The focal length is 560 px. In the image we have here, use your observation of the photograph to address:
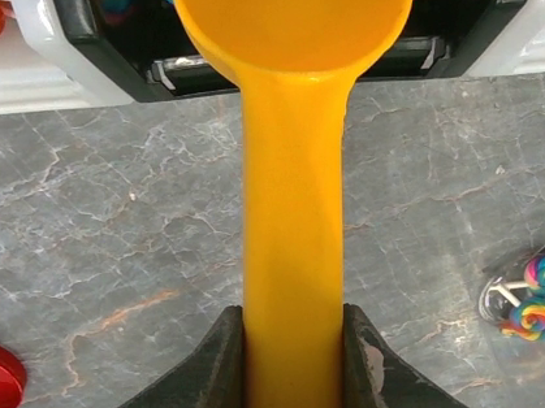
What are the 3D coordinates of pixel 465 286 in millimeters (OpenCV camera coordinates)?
(107, 46, 305)

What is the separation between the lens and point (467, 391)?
0.36 m

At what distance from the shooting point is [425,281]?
30.3 cm

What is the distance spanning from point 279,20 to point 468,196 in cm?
17.7

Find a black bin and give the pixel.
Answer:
(132, 68)

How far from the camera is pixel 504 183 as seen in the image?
0.874 feet

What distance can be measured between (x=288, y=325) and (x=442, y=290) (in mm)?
212

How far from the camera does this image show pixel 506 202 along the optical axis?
272 mm

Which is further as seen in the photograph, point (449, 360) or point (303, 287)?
point (449, 360)

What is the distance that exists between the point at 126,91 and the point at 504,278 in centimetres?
22.2

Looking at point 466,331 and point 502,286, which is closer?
point 502,286

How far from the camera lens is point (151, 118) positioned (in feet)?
0.82

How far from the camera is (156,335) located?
1.076 feet

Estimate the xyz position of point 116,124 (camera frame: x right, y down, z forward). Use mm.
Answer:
(-67, -34, 251)

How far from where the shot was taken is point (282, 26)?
0.13 meters

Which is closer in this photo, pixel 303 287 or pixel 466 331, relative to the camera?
pixel 303 287

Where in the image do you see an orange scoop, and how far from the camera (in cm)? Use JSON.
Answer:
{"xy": [294, 9], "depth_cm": 12.7}

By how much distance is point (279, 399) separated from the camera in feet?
0.37

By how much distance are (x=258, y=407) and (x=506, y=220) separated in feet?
0.68
